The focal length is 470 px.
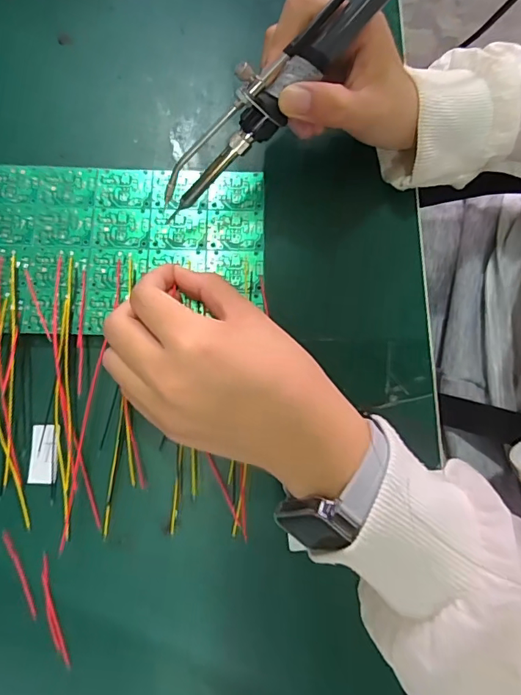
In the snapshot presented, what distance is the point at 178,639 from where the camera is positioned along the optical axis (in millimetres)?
292

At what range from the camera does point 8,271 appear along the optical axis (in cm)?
26.7

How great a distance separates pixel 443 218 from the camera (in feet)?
1.423

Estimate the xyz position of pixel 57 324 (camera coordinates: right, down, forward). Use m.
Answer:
(-0.119, -0.020, 0.269)

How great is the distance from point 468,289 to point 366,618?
25.6 centimetres

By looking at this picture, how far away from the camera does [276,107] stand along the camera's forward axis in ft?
0.708

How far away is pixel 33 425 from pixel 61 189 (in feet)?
0.459

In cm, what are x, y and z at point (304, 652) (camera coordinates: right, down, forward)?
(2.0, 15.1, 30.6)

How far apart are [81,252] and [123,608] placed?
0.636ft

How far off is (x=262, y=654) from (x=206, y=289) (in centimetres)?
19.6

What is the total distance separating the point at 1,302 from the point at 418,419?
0.254m

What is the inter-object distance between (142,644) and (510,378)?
1.002ft

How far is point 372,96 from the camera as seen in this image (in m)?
0.222

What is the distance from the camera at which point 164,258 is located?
0.276m

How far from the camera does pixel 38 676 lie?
0.283 m

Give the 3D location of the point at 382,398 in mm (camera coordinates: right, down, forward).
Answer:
(70, 20, 304)

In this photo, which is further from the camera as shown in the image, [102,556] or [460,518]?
[102,556]

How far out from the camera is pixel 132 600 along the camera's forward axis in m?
0.288

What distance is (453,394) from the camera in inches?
16.26
